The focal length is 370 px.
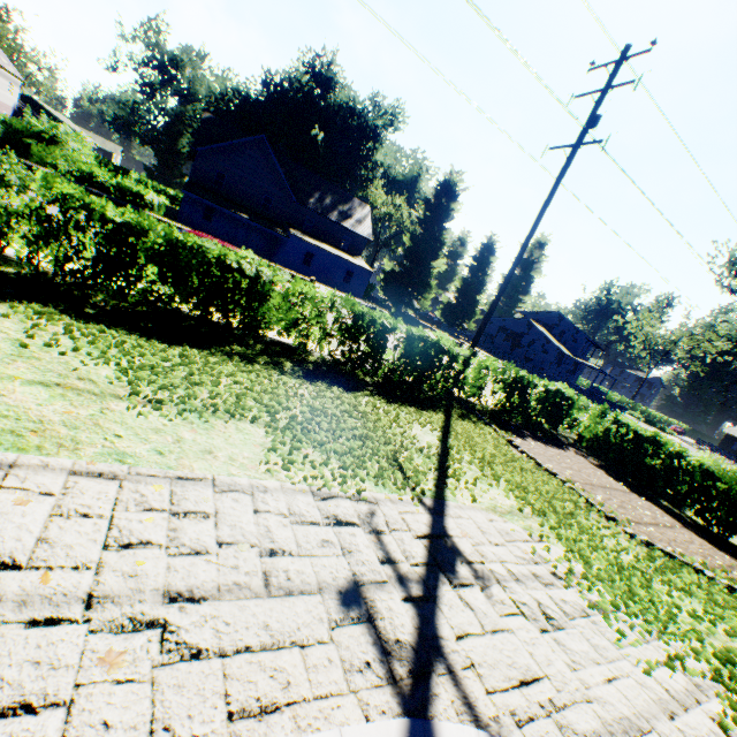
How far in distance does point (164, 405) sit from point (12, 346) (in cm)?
190

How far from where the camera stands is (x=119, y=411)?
4176 mm

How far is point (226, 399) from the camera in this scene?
545cm

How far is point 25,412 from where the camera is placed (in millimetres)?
3545

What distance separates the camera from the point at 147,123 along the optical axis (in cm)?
7019

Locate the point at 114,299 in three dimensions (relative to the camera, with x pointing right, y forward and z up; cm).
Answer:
(-512, 743, 138)

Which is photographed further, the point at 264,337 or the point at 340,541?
the point at 264,337

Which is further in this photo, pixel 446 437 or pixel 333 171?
pixel 333 171

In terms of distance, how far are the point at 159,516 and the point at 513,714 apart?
125 inches

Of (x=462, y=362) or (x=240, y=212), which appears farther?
(x=240, y=212)

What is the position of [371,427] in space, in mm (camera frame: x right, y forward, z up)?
(53, 6812, -1096)

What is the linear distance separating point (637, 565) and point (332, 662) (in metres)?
6.26

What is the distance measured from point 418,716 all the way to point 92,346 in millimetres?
5830

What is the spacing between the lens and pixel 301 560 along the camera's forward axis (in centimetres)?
329

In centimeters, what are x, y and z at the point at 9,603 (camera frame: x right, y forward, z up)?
(-204, 210, -134)

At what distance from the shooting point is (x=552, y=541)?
227 inches

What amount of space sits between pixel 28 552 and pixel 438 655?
10.0 ft

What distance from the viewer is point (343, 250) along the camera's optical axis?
147 feet

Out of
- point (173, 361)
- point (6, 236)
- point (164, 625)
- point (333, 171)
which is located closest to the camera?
point (164, 625)

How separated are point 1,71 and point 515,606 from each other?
6804 cm

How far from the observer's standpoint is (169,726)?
191 centimetres

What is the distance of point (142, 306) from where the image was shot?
7.36 metres

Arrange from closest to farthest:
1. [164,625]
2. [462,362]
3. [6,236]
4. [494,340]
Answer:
[164,625]
[6,236]
[462,362]
[494,340]
